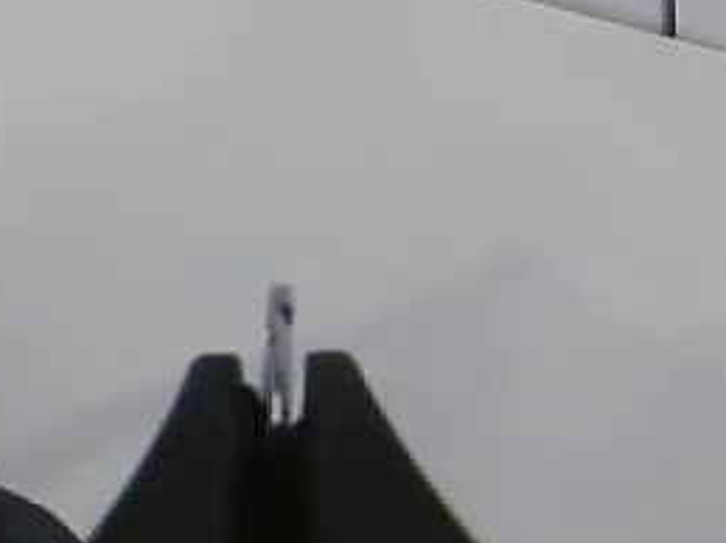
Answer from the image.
**Please identify which of pixel 646,275 and pixel 144,146 is nearest the camera.**
pixel 646,275

**More than 30 inches between the camera and pixel 690,186? (Y/N)**
N

**How far off is pixel 189,295 from pixel 144,146, in inches?**
approx. 2.6 inches

**What's the range from the camera to pixel 248,202, in inches?**
approx. 16.2 inches

**I need the actual distance from pixel 548,51 to pixel 690,186, not the on-screen one. Use inches.**
approx. 2.8 inches

**does pixel 144,152 exceed 12 inches in distance from the camera
(Y/N)**
Y

**Give me the depth of pixel 189,295. Use inches.**
approx. 15.5 inches

